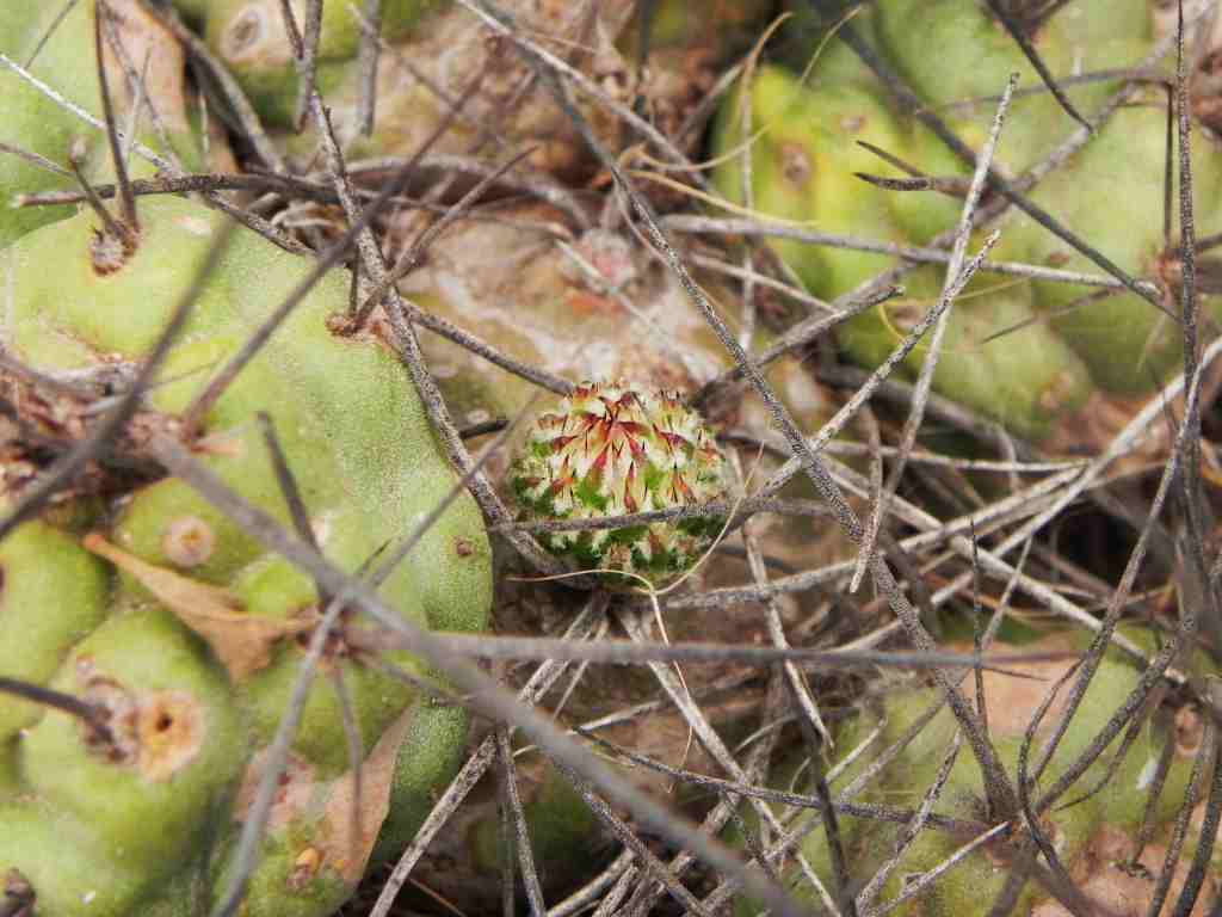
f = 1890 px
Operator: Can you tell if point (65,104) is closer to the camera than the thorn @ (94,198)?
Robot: No.
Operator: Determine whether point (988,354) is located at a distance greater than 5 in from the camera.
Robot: Yes.
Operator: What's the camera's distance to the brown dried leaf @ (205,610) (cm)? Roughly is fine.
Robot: Around 17 cm.
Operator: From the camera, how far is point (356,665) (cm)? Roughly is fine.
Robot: Around 17 cm.
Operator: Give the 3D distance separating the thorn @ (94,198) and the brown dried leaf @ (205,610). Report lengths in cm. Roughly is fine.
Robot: Around 4 cm.
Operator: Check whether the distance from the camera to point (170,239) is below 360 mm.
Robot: Yes.
